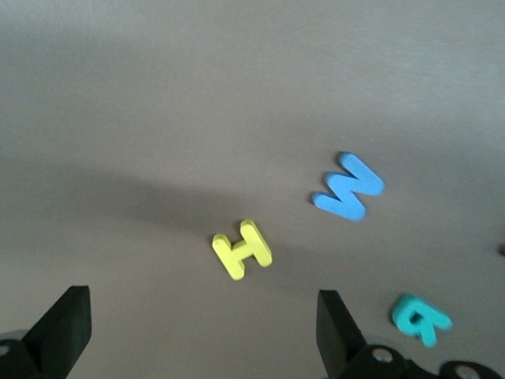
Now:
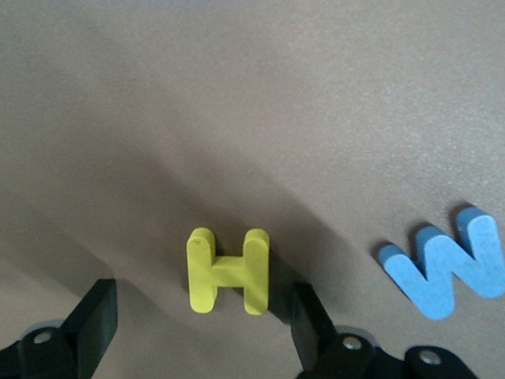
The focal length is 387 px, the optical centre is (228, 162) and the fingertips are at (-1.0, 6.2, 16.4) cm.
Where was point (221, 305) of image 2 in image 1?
[248, 270]
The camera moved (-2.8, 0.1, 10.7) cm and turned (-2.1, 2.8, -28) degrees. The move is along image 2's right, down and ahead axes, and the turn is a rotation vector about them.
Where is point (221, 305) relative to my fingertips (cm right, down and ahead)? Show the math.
In image 1: (248, 270)
Lens distortion: small
Corrected for the turn = (248, 270) rotated by (2.1, -2.8, 28) degrees = (180, 248)
Parallax in y = 248 - 305 = -57 px
Pixels from centre = 248 - 162 = 86 px
Depth = (focal length · move down - pixels from centre · move ahead) / parallax = (387 · 0.1 - 86 · 10.7) / (-57) = (38.7 - 920.2) / (-57) = -881.5 / (-57) = 15.5 cm
Right of the camera = (x - centre x) · depth / focal length = (221 - 228) · 15.5 / 387 = -0.3 cm
Down from the camera = (y - centre y) · depth / focal length = (305 - 162) · 15.5 / 387 = 5.7 cm
Offset = (right, down, depth) - fingertips = (-0.3, 5.7, 15.5) - (-1.0, 6.2, 16.4) = (0.7, -0.5, -0.9) cm
Between the fingers? yes
